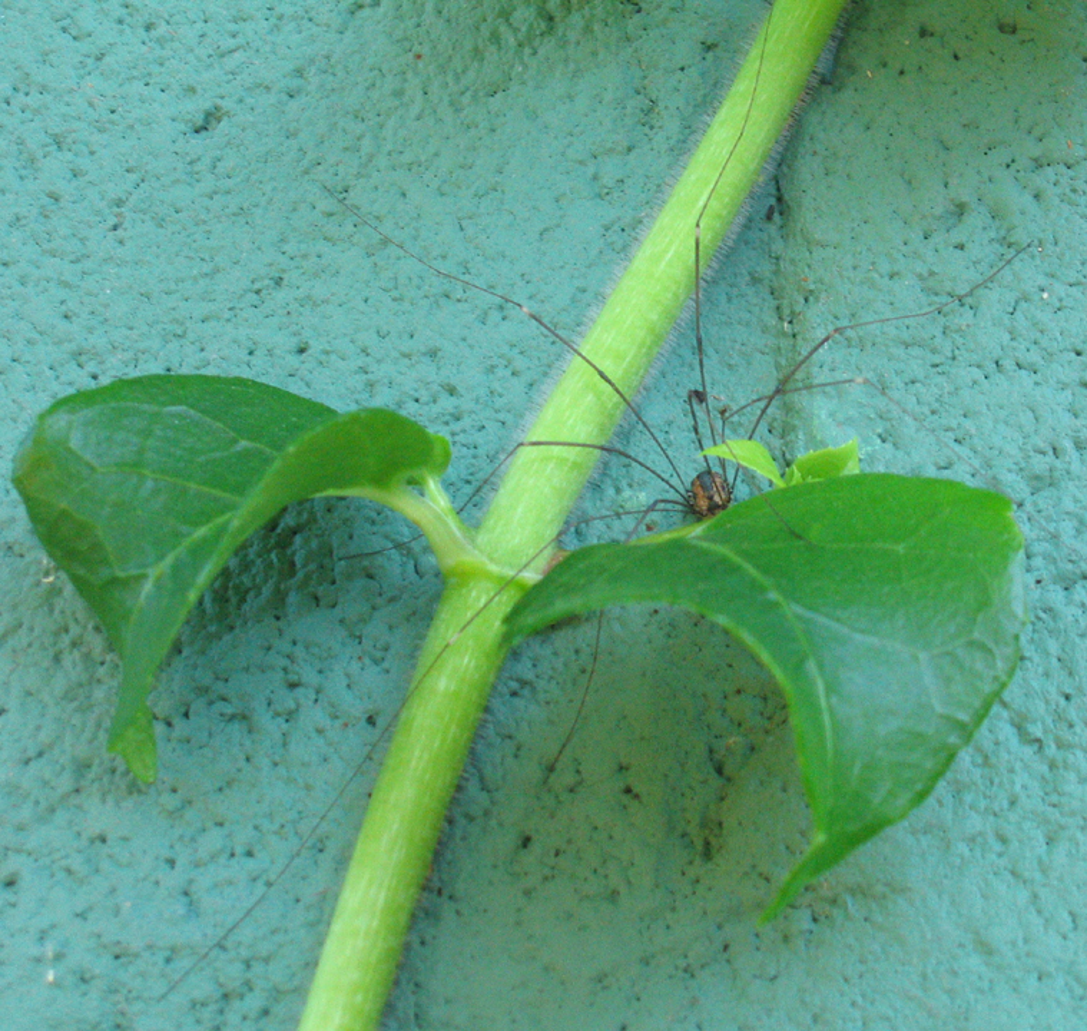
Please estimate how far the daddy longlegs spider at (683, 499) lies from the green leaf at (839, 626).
Approx. 0.050m.
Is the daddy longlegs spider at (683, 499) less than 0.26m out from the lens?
Yes.
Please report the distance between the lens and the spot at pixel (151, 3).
Approx. 0.198m.
